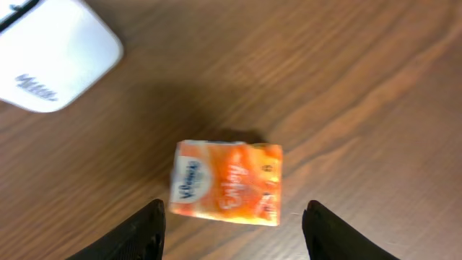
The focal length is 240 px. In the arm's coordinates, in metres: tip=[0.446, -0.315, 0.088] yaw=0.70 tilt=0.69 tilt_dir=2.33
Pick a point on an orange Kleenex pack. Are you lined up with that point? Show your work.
Orange Kleenex pack: pixel (225, 183)
Going straight down, the gripper lands at: (235, 203)
Offset right in the image ≈ -0.007 m
Offset up in the image ≈ 0.012 m
Image right, in the arm's axes = (cos(yaw), sin(yaw)) = (cos(0.70), sin(0.70)) = (0.765, 0.644)
Image up, in the arm's axes = (-sin(yaw), cos(yaw)) = (-0.644, 0.765)
Move = offset right × image right + offset up × image up = -0.007 × (0.765, 0.644) + 0.012 × (-0.644, 0.765) = (-0.013, 0.005) m
New position = tip + move = (0.446, -0.315) + (-0.013, 0.005) = (0.433, -0.310) m
Length of the move = √((-0.013)² + 0.005²) = 0.014 m
Lined up (within 0.02 m)? 0.014 < 0.02, so yes
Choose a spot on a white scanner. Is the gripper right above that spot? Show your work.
White scanner: pixel (50, 58)
Going straight down, the gripper lands at: (235, 203)
Offset right in the image ≈ -0.123 m
Offset up in the image ≈ 0.091 m
Image right, in the arm's axes = (cos(yaw), sin(yaw)) = (cos(0.70), sin(0.70)) = (0.765, 0.644)
Image up, in the arm's axes = (-sin(yaw), cos(yaw)) = (-0.644, 0.765)
Move = offset right × image right + offset up × image up = -0.123 × (0.765, 0.644) + 0.091 × (-0.644, 0.765) = (-0.153, -0.010) m
New position = tip + move = (0.446, -0.315) + (-0.153, -0.010) = (0.293, -0.325) m
Length of the move = √((-0.153)² + (-0.010)²) = 0.153 m
Lined up (within 0.02 m)? 0.153 ≥ 0.02, so no
